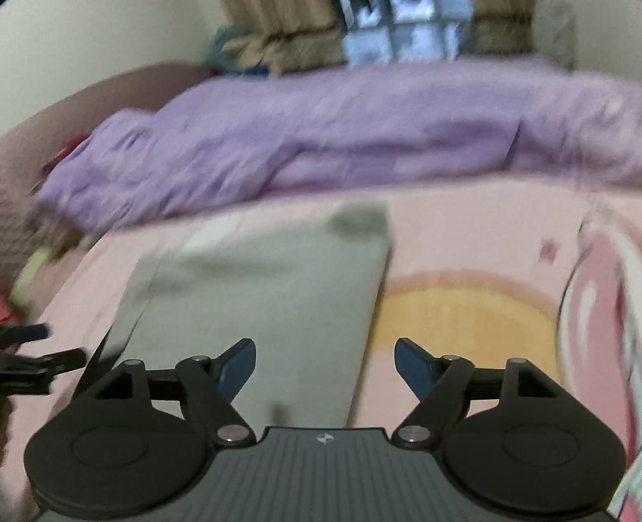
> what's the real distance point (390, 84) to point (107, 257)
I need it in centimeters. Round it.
72 cm
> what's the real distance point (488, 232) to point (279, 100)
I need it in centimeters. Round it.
64 cm
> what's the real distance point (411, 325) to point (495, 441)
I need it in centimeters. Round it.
21 cm
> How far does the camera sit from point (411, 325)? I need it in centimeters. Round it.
25 cm
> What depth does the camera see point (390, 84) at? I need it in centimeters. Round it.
60 cm
